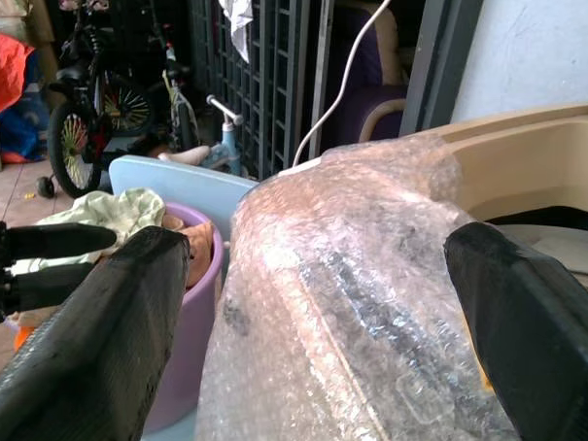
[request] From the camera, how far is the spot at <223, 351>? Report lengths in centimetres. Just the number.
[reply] 29.2
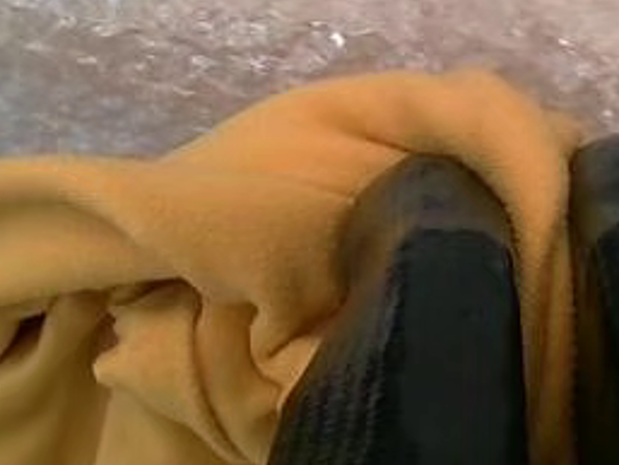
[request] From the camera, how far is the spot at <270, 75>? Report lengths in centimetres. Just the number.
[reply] 20.6
